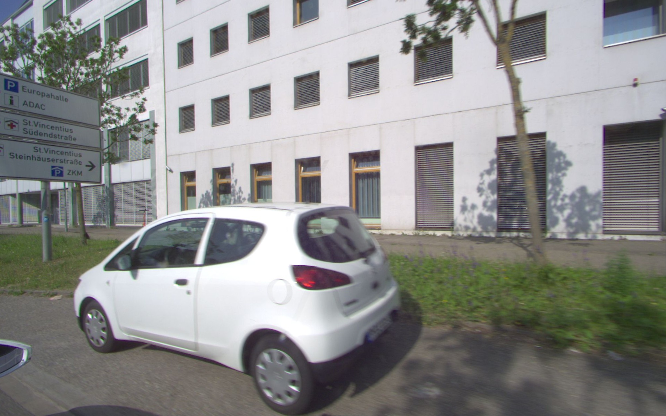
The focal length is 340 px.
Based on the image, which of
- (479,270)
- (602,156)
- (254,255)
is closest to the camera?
(254,255)

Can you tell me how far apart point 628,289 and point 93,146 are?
1285 cm

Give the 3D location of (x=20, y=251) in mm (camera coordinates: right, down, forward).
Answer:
(-10155, 1163, 11058)

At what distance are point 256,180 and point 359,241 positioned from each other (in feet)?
46.8

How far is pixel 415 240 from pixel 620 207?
19.1 ft

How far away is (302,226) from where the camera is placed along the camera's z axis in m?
2.60

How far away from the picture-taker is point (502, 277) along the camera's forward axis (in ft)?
16.1

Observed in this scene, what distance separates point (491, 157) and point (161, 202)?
1784 cm

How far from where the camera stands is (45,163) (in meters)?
9.30

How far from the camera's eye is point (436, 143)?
11.9 meters

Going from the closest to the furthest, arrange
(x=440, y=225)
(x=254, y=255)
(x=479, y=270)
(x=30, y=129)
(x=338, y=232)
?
(x=254, y=255), (x=338, y=232), (x=479, y=270), (x=30, y=129), (x=440, y=225)

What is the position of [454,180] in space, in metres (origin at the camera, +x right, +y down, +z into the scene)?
(4.16, -1.12, 11.67)

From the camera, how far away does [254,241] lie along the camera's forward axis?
8.43 ft

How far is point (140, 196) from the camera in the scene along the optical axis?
86.6 ft

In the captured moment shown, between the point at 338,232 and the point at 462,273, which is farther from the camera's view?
the point at 462,273

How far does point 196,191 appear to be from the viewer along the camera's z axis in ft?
69.3

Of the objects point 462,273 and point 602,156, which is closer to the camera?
point 462,273

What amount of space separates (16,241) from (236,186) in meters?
9.01

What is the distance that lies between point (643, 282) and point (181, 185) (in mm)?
19584

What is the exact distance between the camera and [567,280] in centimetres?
472

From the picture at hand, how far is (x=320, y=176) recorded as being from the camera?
15.2 meters

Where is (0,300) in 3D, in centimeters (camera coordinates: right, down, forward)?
(-606, 150, 621)

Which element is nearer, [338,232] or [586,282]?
[338,232]
